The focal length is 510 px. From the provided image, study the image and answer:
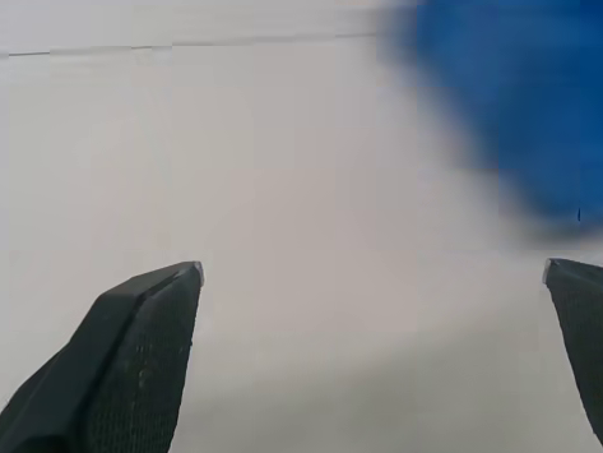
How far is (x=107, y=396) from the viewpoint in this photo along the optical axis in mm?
64

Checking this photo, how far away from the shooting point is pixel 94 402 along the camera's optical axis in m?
0.062

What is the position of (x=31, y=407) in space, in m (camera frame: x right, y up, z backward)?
(-0.032, -0.022, -0.061)

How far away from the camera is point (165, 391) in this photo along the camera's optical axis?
82mm

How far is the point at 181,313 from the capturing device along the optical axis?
93 millimetres

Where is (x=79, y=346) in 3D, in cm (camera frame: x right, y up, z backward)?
(-2.9, -1.6, -6.8)

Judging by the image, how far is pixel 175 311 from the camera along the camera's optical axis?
88 millimetres

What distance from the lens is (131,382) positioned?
0.070 meters

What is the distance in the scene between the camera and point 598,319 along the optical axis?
0.080 metres

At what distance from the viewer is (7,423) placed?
61 mm

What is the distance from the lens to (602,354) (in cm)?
7.9
